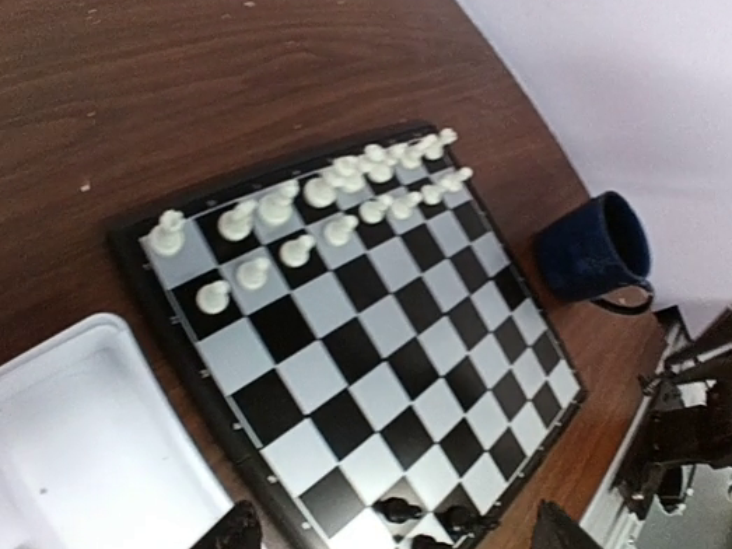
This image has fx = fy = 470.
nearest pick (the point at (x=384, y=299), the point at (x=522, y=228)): the point at (x=384, y=299)
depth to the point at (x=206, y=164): 287 mm
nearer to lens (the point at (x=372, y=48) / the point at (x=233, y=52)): the point at (x=233, y=52)
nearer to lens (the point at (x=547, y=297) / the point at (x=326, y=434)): the point at (x=326, y=434)
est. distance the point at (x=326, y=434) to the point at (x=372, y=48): 349 mm
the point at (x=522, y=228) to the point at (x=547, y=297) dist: 71 mm
